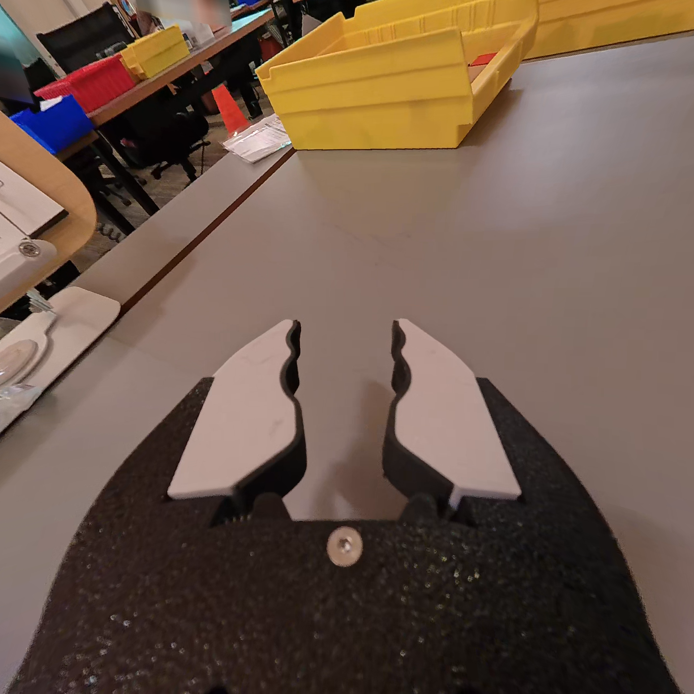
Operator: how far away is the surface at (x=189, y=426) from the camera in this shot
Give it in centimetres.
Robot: 7.5 cm
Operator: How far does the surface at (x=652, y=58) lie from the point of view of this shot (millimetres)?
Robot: 329 mm
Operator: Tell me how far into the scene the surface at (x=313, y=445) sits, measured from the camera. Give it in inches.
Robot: 7.3 in
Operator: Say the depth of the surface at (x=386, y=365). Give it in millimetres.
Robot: 205 mm
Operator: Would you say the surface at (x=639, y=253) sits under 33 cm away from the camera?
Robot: yes
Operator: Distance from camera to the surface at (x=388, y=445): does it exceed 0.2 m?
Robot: no
